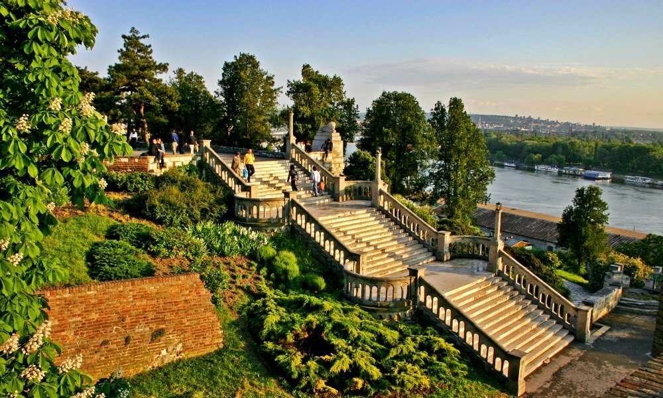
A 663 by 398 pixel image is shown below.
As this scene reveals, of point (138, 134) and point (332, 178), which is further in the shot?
point (138, 134)

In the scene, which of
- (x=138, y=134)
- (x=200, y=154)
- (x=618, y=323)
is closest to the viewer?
(x=618, y=323)

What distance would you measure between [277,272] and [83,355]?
6624 millimetres

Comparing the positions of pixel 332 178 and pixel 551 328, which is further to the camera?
pixel 332 178

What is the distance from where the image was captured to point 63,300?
35.7ft

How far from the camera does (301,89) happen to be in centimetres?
3666

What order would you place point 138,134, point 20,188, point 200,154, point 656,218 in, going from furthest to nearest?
point 656,218 → point 138,134 → point 200,154 → point 20,188

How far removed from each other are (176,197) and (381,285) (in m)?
7.85

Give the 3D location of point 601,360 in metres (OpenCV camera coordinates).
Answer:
(8.18, 4.90, 15.73)

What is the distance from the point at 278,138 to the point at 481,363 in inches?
1213

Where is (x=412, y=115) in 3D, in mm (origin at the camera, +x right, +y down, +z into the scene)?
(5893, -6087, 37906)

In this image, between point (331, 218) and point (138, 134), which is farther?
point (138, 134)

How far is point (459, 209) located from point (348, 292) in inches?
997

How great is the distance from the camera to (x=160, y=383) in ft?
35.7

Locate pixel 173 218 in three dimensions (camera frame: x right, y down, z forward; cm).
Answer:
(-533, 66, 1745)

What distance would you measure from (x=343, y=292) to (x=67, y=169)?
11.2 m

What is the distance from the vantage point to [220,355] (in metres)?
12.1

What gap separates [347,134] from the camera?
133 ft

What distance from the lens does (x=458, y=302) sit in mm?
16328

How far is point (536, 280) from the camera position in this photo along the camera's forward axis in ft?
60.0

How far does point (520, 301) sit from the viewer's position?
18.0 m

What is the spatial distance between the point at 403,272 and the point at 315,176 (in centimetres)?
681

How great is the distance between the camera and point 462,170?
3969 cm
